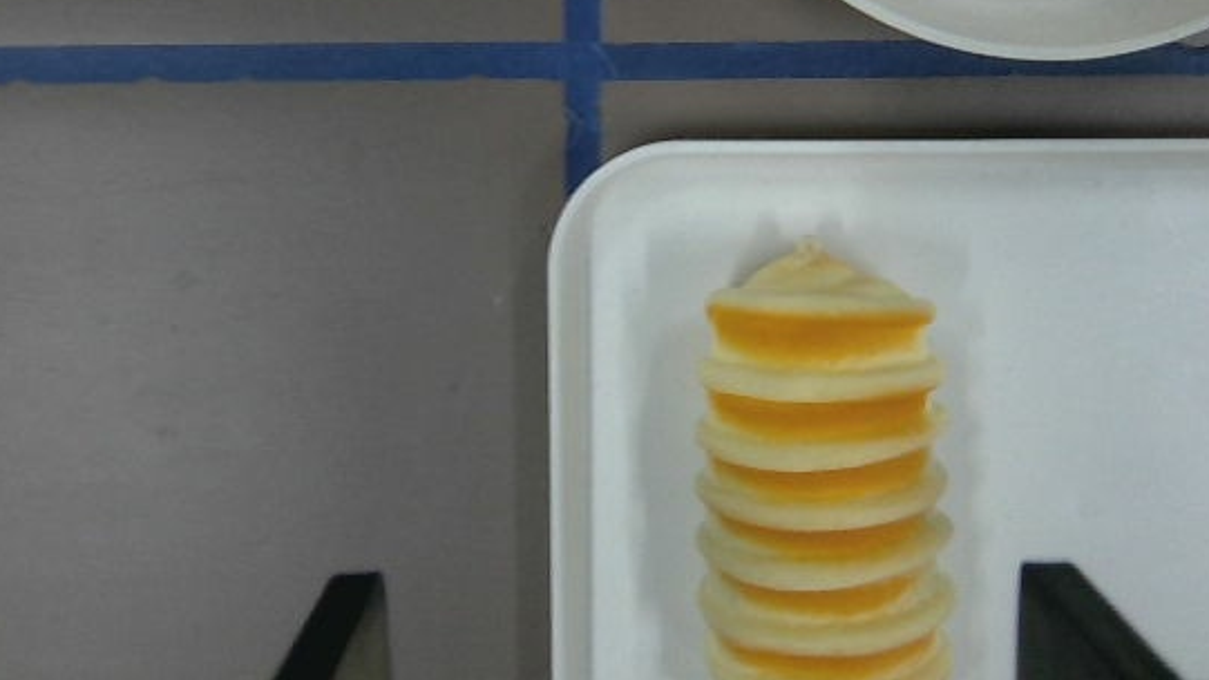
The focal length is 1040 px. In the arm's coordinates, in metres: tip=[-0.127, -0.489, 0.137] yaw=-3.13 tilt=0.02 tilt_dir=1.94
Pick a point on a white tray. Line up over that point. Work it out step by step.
White tray: at (1152, 354)
Spot straight below the gripper: (658, 361)
Gap right in the image ≈ 0.138 m
Gap up in the image ≈ -0.002 m
Image right, in the arm's axes = (cos(yaw), sin(yaw)) = (cos(-3.13), sin(-3.13)) = (-1.000, -0.012)
Image up, in the arm's axes = (-sin(yaw), cos(yaw)) = (0.012, -1.000)
Move = gap right · image right + gap up · image up = 0.138 · (-1.000, -0.012) + (-0.002) · (0.012, -1.000) = (-0.138, 0.000) m
Target = tip + move = (-0.127, -0.489) + (-0.138, 0.000) = (-0.265, -0.489) m
Distance to move = √((-0.138)² + 0.000²) = 0.138 m
Already lined up (within 0.02 m)? 0.138 ≥ 0.02, so no
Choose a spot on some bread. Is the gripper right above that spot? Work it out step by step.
Bread: at (821, 511)
Spot straight below the gripper: (658, 361)
Gap right in the image ≈ 0.038 m
Gap up in the image ≈ -0.027 m
Image right, in the arm's axes = (cos(yaw), sin(yaw)) = (cos(-3.13), sin(-3.13)) = (-1.000, -0.012)
Image up, in the arm's axes = (-sin(yaw), cos(yaw)) = (0.012, -1.000)
Move = gap right · image right + gap up · image up = 0.038 · (-1.000, -0.012) + (-0.027) · (0.012, -1.000) = (-0.038, 0.027) m
Target = tip + move = (-0.127, -0.489) + (-0.038, 0.027) = (-0.165, -0.462) m
Distance to move = √((-0.038)² + 0.027²) = 0.047 m
Lined up (within 0.02 m)? 0.047 ≥ 0.02, so no
